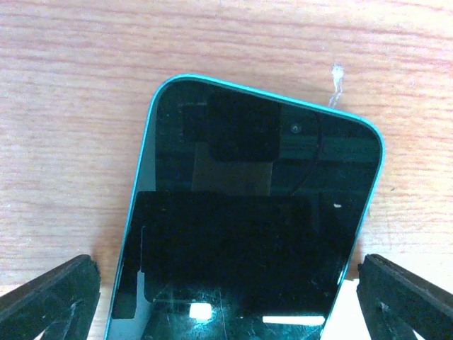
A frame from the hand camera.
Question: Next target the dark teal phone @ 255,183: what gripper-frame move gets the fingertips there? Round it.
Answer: 0.01 metres to the right, 0.03 metres up, 0.01 metres forward

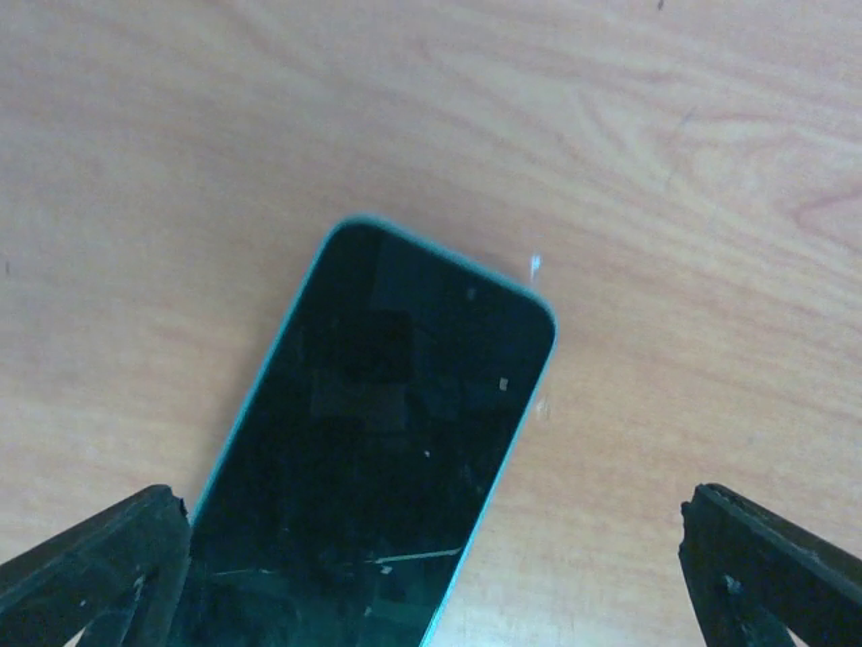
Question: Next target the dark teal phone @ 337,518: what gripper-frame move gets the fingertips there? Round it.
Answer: 0.03 metres to the left, 0.03 metres down, 0.03 metres forward

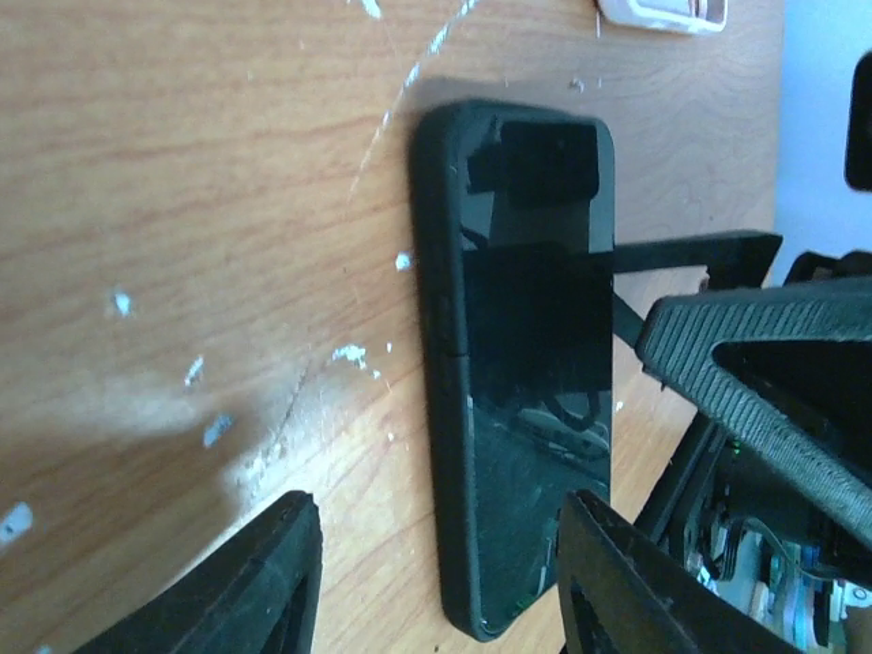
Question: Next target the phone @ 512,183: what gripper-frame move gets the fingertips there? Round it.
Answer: 0.02 metres to the right, 0.05 metres up, 0.07 metres forward

